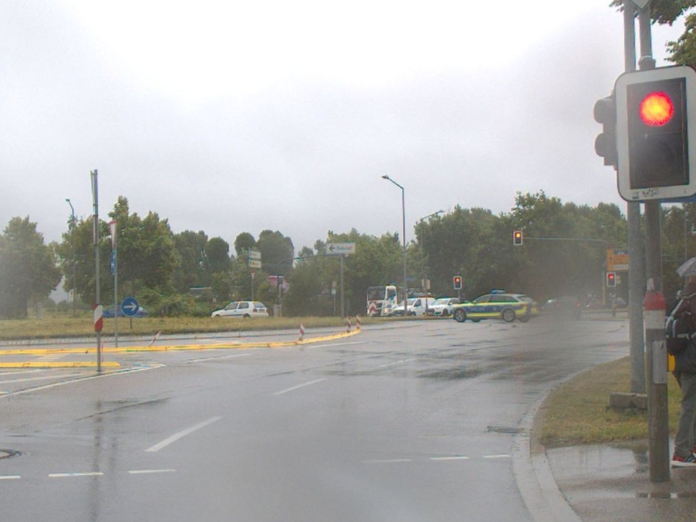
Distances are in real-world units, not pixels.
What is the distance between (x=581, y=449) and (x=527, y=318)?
155 ft

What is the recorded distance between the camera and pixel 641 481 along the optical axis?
351 inches

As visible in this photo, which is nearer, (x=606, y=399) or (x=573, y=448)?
(x=573, y=448)

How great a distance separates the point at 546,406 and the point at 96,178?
10.8 meters

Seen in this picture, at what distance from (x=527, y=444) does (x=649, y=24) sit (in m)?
4.20

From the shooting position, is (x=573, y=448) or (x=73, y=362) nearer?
(x=573, y=448)

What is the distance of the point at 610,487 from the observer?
8870mm

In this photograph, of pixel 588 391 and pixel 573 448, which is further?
pixel 588 391

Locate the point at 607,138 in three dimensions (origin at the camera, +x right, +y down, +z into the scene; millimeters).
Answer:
(2137, -958, 9244)

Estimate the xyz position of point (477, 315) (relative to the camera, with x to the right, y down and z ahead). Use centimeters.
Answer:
(690, 276, 5901)

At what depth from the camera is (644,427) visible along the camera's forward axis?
11.8 m

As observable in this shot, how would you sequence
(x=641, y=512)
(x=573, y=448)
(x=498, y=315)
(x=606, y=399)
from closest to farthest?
1. (x=641, y=512)
2. (x=573, y=448)
3. (x=606, y=399)
4. (x=498, y=315)

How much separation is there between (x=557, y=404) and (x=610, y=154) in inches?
214

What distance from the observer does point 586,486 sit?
8909 mm

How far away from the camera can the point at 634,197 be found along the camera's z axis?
29.3ft

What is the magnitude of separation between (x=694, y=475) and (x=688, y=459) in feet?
2.17

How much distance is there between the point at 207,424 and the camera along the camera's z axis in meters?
12.7

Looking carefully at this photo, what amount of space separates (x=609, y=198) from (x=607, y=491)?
2295 millimetres

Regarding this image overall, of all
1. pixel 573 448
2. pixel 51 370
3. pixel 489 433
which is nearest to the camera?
pixel 573 448

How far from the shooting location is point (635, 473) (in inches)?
370

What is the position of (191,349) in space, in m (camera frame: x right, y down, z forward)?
(-4.04, 2.18, 28.02)

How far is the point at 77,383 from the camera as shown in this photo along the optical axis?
18.0 m

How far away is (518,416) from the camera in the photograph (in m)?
14.0
